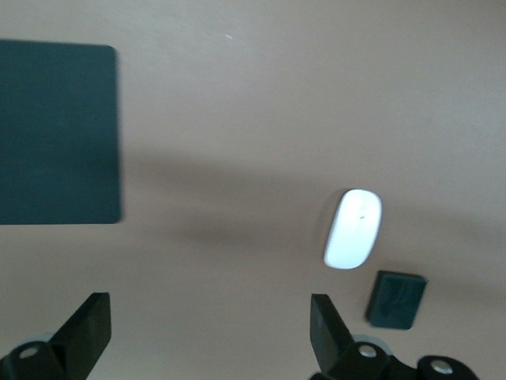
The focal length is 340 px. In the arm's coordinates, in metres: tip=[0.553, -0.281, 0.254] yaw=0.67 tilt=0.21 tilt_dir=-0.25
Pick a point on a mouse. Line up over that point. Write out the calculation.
Mouse: pixel (353, 228)
Where the gripper would land: (196, 170)
Error right in the image ≈ 0.199 m
Error up in the image ≈ -0.081 m
Image right, in the arm's axes = (cos(yaw), sin(yaw)) = (cos(0.67), sin(0.67)) = (0.784, 0.621)
Image up, in the arm's axes = (-sin(yaw), cos(yaw)) = (-0.621, 0.784)
Move = error right × image right + error up × image up = 0.199 × (0.784, 0.621) + (-0.081) × (-0.621, 0.784) = (0.206, 0.060) m
Goal = tip + move = (0.553, -0.281) + (0.206, 0.060) = (0.759, -0.221) m
Distance to move = √(0.206² + 0.060²) = 0.215 m
Lined up to begin with (within 0.02 m)? 0.215 ≥ 0.02, so no
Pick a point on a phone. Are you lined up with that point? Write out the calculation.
Phone: pixel (396, 299)
Where the gripper would land: (196, 170)
Error right in the image ≈ 0.280 m
Error up in the image ≈ -0.204 m
Image right, in the arm's axes = (cos(yaw), sin(yaw)) = (cos(0.67), sin(0.67)) = (0.784, 0.621)
Image up, in the arm's axes = (-sin(yaw), cos(yaw)) = (-0.621, 0.784)
Move = error right × image right + error up × image up = 0.280 × (0.784, 0.621) + (-0.204) × (-0.621, 0.784) = (0.346, 0.014) m
Goal = tip + move = (0.553, -0.281) + (0.346, 0.014) = (0.899, -0.267) m
Distance to move = √(0.346² + 0.014²) = 0.346 m
Lined up (within 0.02 m)? 0.346 ≥ 0.02, so no
